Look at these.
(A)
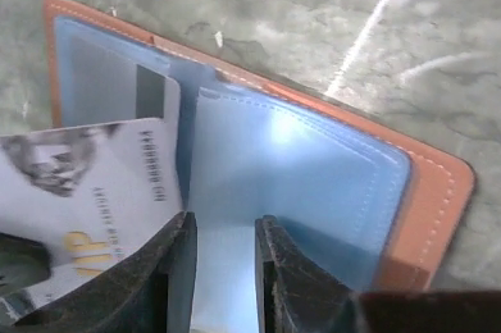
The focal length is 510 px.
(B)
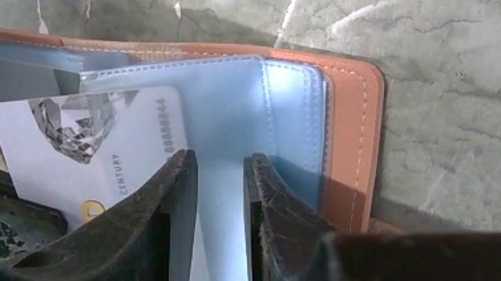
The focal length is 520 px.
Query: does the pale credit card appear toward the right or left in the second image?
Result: left
